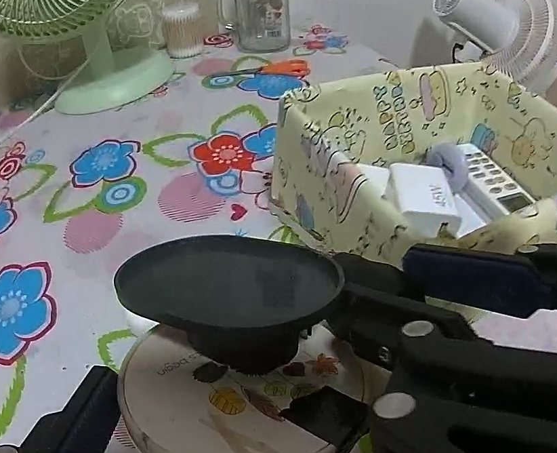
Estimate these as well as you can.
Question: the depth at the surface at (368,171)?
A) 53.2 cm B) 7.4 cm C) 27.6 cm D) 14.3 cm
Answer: C

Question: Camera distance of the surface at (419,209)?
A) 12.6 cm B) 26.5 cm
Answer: B

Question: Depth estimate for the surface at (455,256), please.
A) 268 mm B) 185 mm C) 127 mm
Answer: C

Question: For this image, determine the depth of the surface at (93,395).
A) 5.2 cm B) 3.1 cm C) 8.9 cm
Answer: C

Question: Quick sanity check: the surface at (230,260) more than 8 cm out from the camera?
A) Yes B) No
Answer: A

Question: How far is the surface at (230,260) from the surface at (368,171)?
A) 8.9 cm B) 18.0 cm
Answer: B

